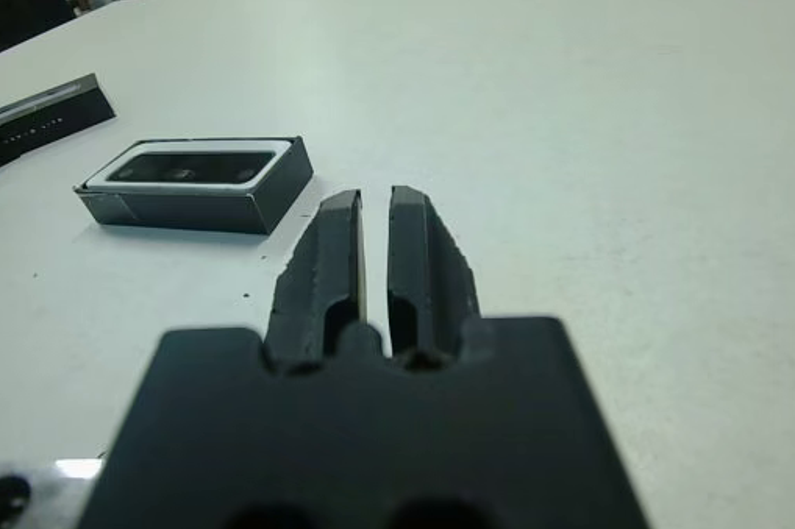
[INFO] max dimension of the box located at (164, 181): 0.114 meters
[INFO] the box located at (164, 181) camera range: 0.215 meters
